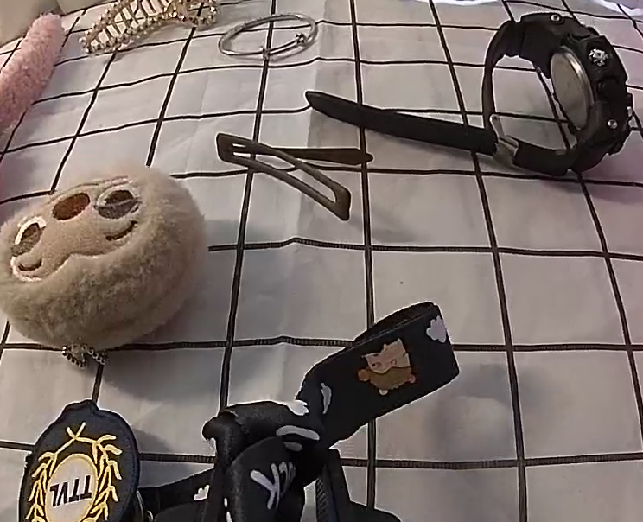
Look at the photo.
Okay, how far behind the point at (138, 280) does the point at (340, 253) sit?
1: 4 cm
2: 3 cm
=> 1: 4 cm
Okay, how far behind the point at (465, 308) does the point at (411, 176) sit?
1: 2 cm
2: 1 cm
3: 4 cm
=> 3: 4 cm
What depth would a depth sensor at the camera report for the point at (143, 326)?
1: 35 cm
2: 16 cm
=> 2: 16 cm
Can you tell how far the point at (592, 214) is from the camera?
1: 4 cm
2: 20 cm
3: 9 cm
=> 2: 20 cm
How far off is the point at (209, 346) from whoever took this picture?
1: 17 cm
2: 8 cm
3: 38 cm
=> 1: 17 cm
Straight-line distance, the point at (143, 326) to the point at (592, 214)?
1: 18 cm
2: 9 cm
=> 1: 18 cm
